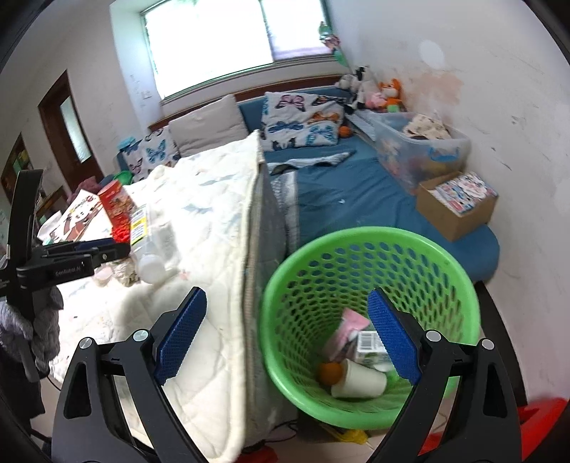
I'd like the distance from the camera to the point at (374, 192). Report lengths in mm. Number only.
834

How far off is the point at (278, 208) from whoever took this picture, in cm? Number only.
66.0

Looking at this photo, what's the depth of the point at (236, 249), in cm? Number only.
28.6

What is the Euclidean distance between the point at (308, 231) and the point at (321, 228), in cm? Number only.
4.4

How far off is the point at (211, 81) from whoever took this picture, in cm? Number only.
189.6

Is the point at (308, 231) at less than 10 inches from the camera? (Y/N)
N

